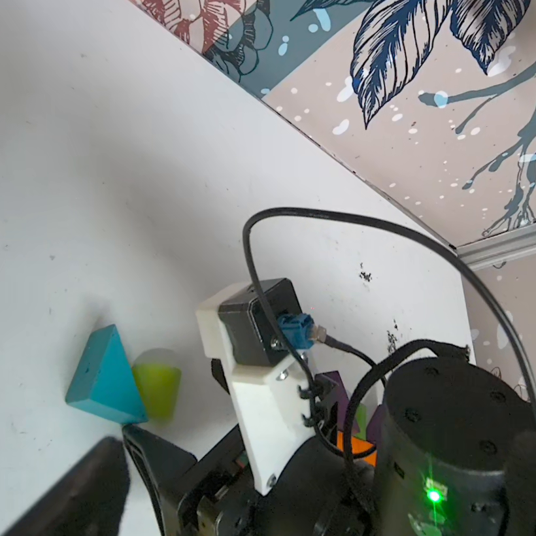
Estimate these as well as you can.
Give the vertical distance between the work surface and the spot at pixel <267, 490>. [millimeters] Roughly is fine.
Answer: 105mm
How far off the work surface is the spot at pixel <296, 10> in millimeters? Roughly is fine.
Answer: 89mm
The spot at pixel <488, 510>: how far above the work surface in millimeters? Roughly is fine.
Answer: 221mm
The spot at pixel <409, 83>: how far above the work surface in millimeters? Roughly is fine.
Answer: 128mm
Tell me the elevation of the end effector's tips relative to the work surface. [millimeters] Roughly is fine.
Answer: 220mm
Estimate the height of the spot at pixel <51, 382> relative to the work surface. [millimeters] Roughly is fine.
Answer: 0mm
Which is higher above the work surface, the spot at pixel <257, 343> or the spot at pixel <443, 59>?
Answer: The spot at pixel <443, 59>
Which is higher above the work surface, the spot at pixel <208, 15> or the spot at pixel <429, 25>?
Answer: The spot at pixel <429, 25>
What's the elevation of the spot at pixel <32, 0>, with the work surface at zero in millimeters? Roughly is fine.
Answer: 0mm
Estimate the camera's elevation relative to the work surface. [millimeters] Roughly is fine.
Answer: 288mm
